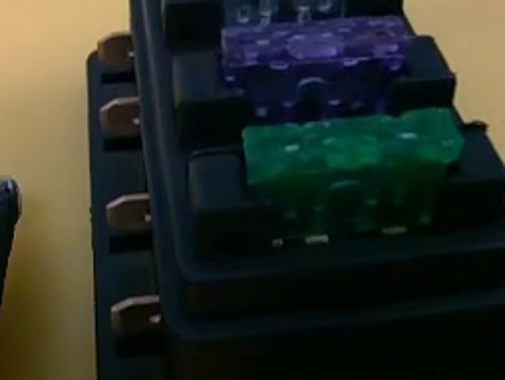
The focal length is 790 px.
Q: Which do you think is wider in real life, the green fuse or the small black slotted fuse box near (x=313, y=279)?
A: The small black slotted fuse box
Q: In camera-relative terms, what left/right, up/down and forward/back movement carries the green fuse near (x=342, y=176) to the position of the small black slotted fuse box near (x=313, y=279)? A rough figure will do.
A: Left 2 mm, down 11 mm, forward 4 mm
